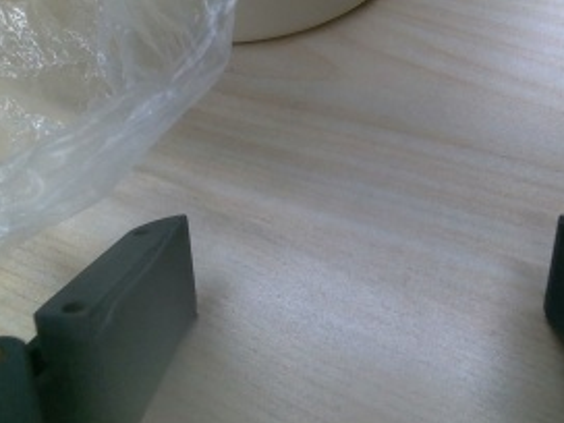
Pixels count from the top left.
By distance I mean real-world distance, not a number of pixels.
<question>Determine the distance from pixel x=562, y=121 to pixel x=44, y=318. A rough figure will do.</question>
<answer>5 in</answer>
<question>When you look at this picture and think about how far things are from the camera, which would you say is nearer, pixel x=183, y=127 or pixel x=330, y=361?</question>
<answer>pixel x=330, y=361</answer>
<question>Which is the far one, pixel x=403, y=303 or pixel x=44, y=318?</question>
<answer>pixel x=403, y=303</answer>
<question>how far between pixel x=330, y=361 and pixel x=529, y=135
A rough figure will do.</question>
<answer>3 in</answer>
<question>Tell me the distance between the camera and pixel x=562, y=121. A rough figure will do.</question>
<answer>5 in</answer>
